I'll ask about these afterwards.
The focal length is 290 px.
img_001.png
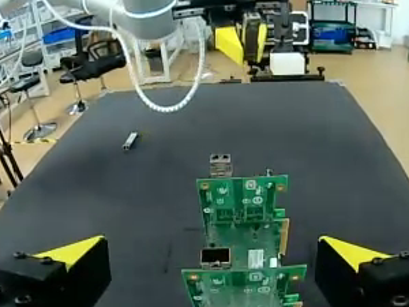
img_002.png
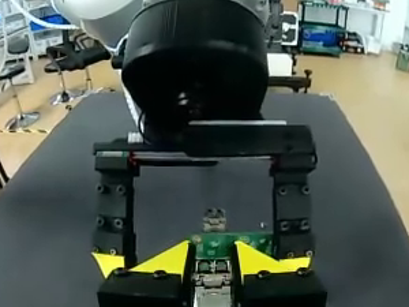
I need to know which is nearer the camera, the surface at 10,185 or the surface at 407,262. surface at 407,262
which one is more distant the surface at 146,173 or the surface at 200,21 surface at 146,173
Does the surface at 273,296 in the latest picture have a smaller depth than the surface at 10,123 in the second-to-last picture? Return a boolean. true
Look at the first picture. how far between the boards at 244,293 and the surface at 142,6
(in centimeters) 43.8
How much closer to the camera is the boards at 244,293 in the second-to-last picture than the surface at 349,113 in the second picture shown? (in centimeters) 199.4
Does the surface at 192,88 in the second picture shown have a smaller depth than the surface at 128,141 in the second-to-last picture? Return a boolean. true
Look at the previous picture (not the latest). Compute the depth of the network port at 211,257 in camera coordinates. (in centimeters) 14.1
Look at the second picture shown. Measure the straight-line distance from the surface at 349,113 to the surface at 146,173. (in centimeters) 213.2
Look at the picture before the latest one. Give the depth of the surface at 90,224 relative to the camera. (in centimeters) 38.2
